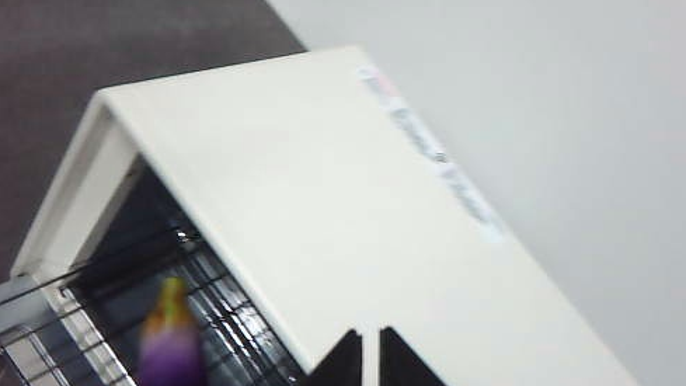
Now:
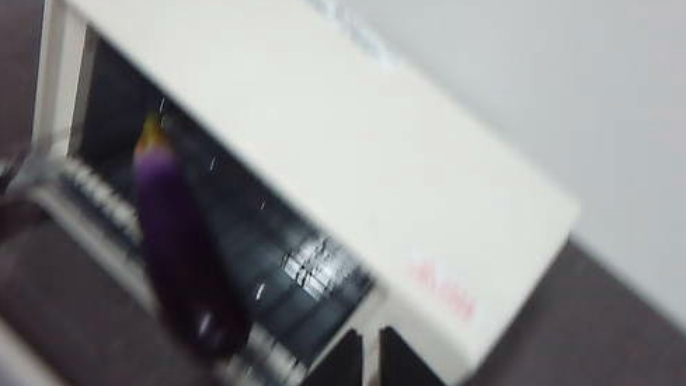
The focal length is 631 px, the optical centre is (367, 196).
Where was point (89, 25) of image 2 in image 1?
[138, 155]
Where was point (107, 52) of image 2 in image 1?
[149, 184]
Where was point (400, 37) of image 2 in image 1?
[454, 141]
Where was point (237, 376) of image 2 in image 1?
out of view
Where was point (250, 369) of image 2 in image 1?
out of view
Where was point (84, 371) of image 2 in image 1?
out of view
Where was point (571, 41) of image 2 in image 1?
[661, 196]
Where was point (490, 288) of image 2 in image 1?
out of view
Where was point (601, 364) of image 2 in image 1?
out of view
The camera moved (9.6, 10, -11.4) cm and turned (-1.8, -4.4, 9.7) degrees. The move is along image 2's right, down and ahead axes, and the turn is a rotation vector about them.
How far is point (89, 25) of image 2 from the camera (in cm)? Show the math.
In image 1: (138, 155)
Lens distortion: small
Without the rotation = (138, 155) rotated by (1.8, 4.4, -9.7) degrees = (186, 171)
Parallax in y = 171 - 25 = 146 px
Pixels from centre = 171 - 196 = -25 px
Depth = (focal length * move down - pixels from centre * move ahead) / parallax = (631 * 10 - (-25) * (-11.4)) / 146 = (6310 - 285) / 146 = 6025 / 146 = 41.3 cm
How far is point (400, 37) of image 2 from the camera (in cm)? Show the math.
In image 1: (454, 141)
Lens distortion: small
Without the rotation = (454, 141) rotated by (1.8, 4.4, -9.7) degrees = (492, 102)
Parallax in x = 492 - 400 = 92 px
Pixels from centre = 492 - 367 = 125 px
Depth = (focal length * move right - pixels from centre * move ahead) / parallax = (631 * 9.6 - 125 * (-11.4)) / 92 = (6057.6 - (-1425)) / 92 = 7482.6 / 92 = 81.3 cm
